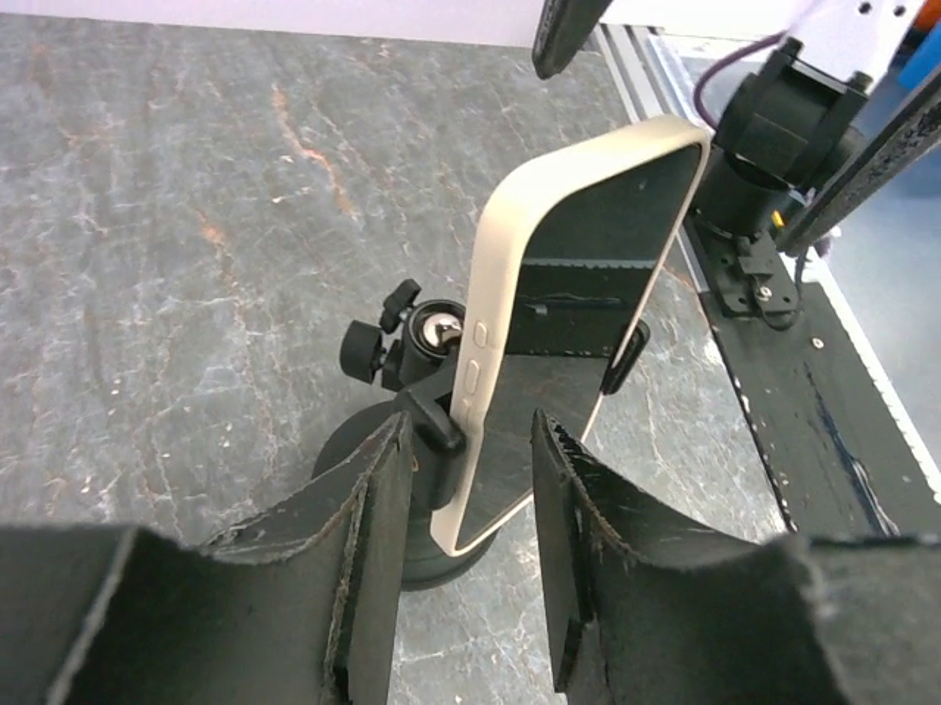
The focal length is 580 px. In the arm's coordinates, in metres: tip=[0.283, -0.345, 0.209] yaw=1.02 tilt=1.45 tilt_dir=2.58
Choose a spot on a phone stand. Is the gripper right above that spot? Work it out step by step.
Phone stand: pixel (416, 366)
Spot straight below the gripper: (472, 426)
Error right in the image ~ -0.016 m
Error up in the image ~ 0.026 m
Image right, in the arm's axes = (cos(yaw), sin(yaw)) = (cos(1.02), sin(1.02)) = (0.523, 0.852)
Image up, in the arm's axes = (-sin(yaw), cos(yaw)) = (-0.852, 0.523)
Move = error right * image right + error up * image up = -0.016 * (0.523, 0.852) + 0.026 * (-0.852, 0.523) = (-0.031, 0.000) m
Target = tip + move = (0.283, -0.345) + (-0.031, 0.000) = (0.252, -0.345) m
Length of the move = sqrt((-0.031)**2 + 0.000**2) = 0.031 m
Lined up (within 0.02 m)? 0.031 >= 0.02, so no
